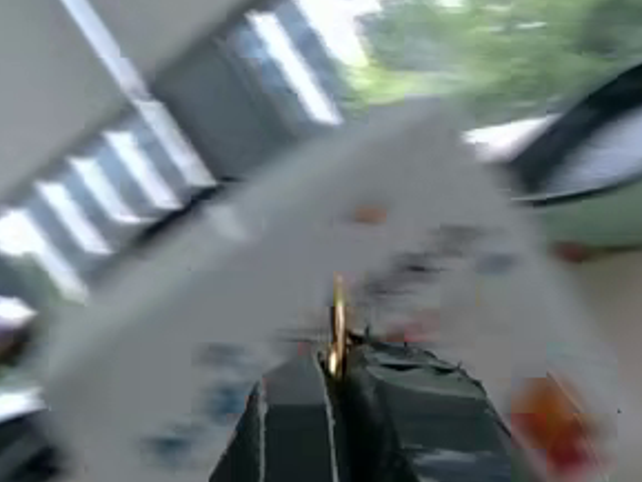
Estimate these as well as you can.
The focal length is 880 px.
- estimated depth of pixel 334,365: 9.1 cm
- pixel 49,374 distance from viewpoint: 26.9 cm
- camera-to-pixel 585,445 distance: 29.6 cm
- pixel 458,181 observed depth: 28.5 cm
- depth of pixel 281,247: 27.8 cm
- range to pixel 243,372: 27.6 cm
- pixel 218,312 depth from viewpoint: 27.5 cm
